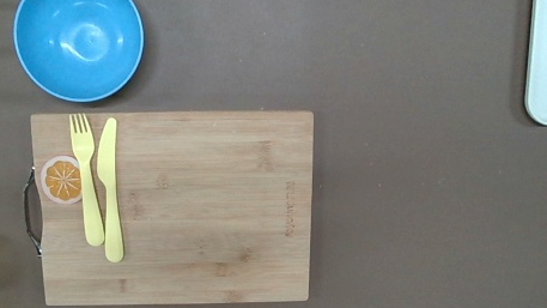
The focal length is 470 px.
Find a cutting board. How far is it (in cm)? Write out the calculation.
Position in the image: (214, 185)
Edges: (41, 210), (310, 205)
Size in the image = √((310 − 41)² + (210 − 205)²) = 269 px
Real size ≈ 32.3 cm
Distance from the camera = focal length × real size ÷ size in the image = 470 × 32.3 ÷ 269 = 56.4 cm
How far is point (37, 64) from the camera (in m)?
0.498
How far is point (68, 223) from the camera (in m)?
0.557
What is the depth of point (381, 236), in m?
0.585
